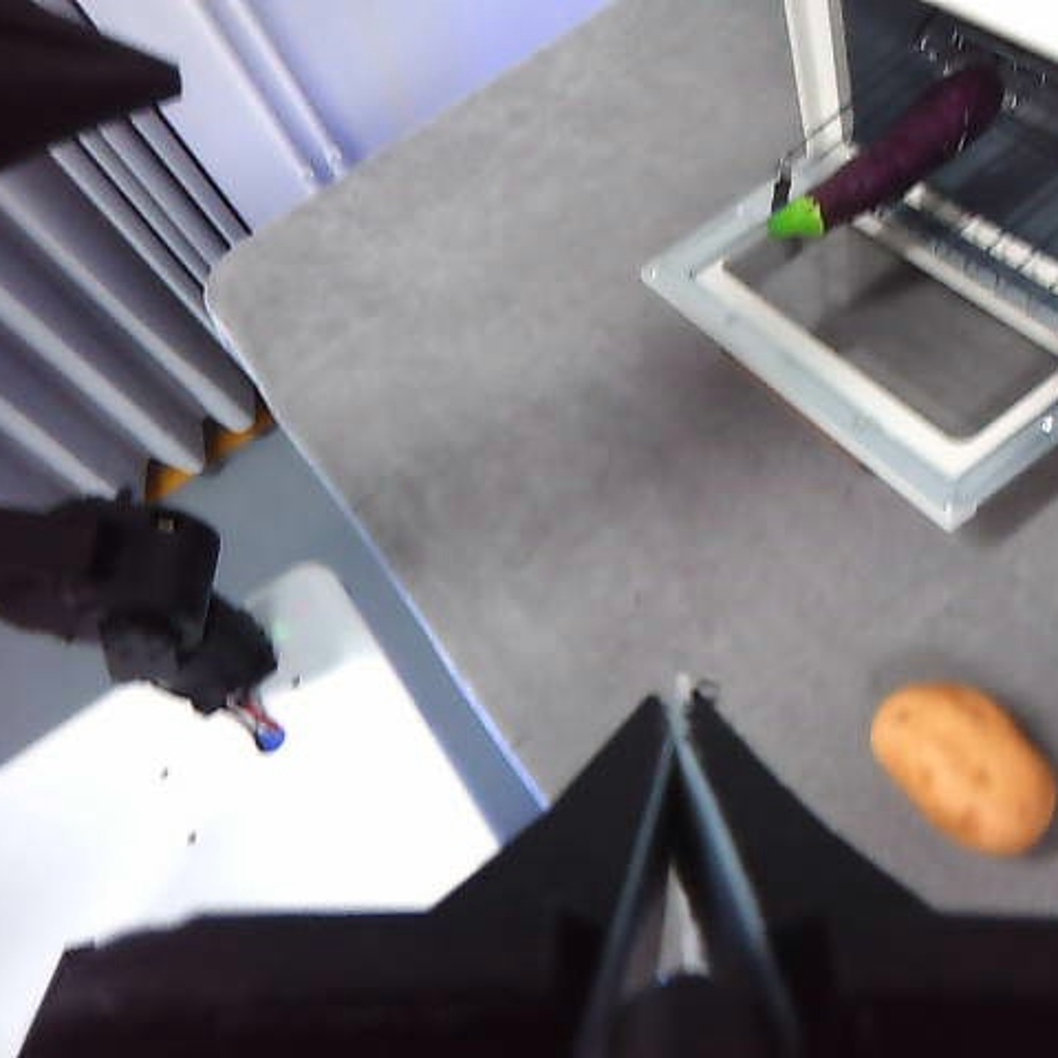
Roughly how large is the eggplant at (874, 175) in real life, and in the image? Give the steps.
Actual size ≈ 15.6 cm
Edge pixels: (799, 236), (998, 76)
Size in pixels = sqrt((998 - 799)^2 + (236 - 76)^2) = 255 px
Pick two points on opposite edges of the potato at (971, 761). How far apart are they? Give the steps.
Actual size ≈ 5.9 cm
Edge pixels: (920, 806), (1015, 724)
Size in pixels = sqrt((1015 - 920)^2 + (806 - 724)^2) = 125 px
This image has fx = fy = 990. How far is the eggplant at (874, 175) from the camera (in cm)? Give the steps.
Distance from the camera = focal length * actual size / size in pixels = 990 * 15.6 / 255 = 60.6 cm
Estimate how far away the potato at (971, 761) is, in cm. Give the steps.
Distance from the camera = focal length * actual size / size in pixels = 990 * 5.9 / 125 = 46.7 cm
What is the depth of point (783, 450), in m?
0.629
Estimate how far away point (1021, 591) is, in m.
0.548
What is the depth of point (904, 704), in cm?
48.5
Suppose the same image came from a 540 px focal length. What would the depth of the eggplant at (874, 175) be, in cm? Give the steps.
Distance from the camera = focal length * actual size / size in pixels = 540 * 15.6 / 255 = 33.0 cm
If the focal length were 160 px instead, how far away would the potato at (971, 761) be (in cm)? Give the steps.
Distance from the camera = focal length * actual size / size in pixels = 160 * 5.9 / 125 = 7.6 cm
